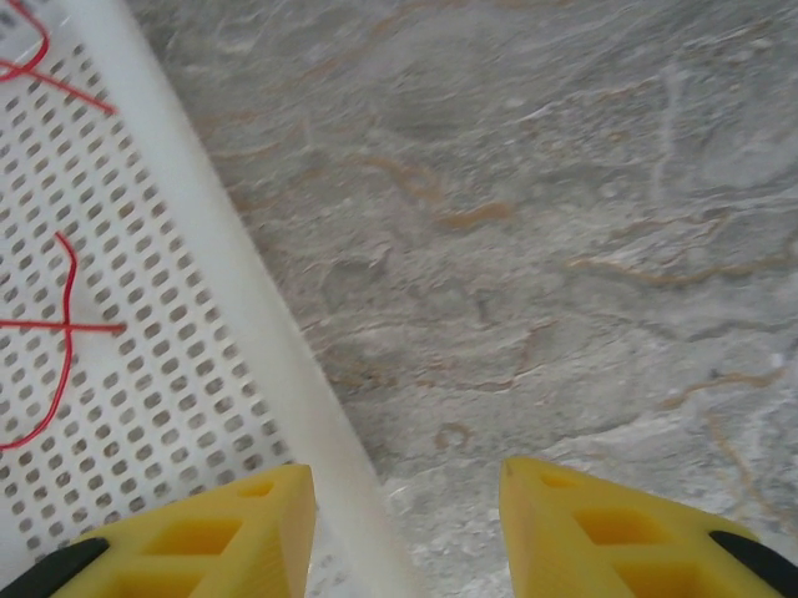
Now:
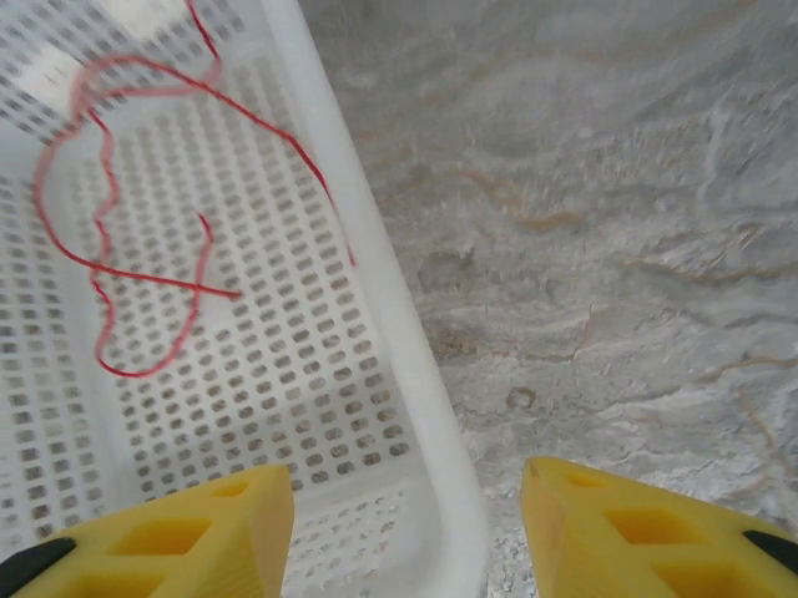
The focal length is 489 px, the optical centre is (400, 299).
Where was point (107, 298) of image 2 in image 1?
out of view
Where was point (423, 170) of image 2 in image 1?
[319, 157]
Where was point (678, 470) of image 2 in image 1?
hidden
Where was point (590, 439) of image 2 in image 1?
hidden
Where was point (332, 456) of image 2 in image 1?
hidden
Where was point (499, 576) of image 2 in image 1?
out of view
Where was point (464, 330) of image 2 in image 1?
[380, 357]
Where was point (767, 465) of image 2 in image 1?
[742, 503]
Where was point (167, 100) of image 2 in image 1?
out of view
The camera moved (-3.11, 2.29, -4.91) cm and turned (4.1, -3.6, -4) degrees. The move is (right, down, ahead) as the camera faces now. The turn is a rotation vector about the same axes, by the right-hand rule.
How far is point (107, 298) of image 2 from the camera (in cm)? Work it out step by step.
Match in image 1: out of view, so can't triangulate
Estimated depth: about 31.2 cm
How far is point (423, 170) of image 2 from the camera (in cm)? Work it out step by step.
Match in image 1: (319, 157)
Lens distortion: small
Corrected for the turn = (319, 157) rotated by (-4.1, 3.6, 4) degrees = (360, 191)
Shift in x = 360 - 423 = -63 px
Pixels from centre = 360 - 400 = -40 px
Depth = (focal length * move right - pixels from centre * move ahead) / shift = (489 * (-3.11) - (-40) * (-4.91)) / (-63) = (-1520.79 - 196.4) / (-63) = -1717.19 / (-63) = 27.3 cm
